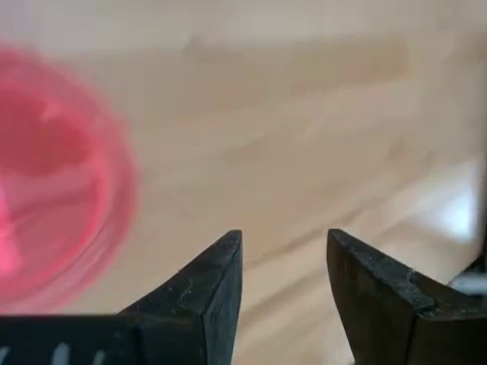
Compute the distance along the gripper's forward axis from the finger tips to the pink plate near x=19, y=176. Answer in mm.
76 millimeters

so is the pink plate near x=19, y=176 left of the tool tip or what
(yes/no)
yes

